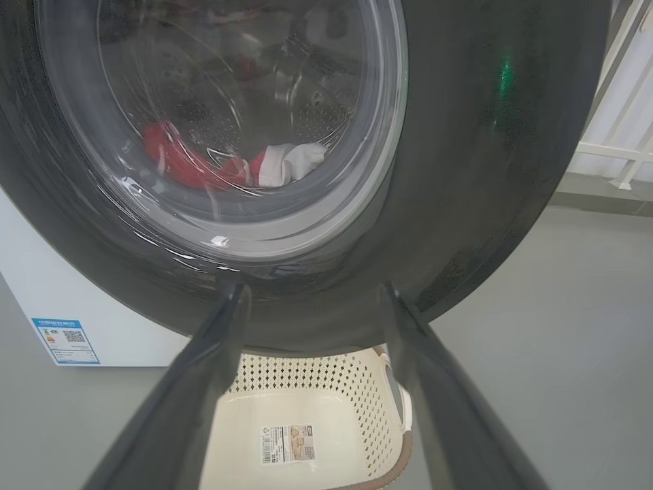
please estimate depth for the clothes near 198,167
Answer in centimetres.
42.2
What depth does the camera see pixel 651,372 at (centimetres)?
72.0
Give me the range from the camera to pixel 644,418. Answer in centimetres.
61.6
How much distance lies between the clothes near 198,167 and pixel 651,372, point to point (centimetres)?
101.7
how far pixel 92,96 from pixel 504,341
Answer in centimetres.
85.0
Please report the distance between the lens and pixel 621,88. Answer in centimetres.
138.1
